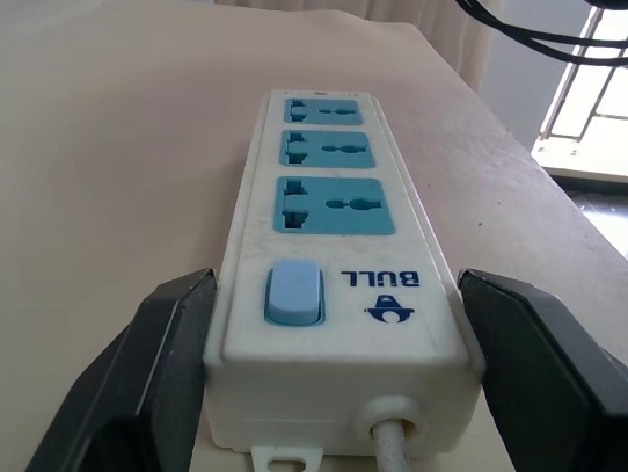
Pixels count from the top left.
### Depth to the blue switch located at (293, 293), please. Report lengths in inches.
4 in.

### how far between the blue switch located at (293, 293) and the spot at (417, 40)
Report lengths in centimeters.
47 cm.

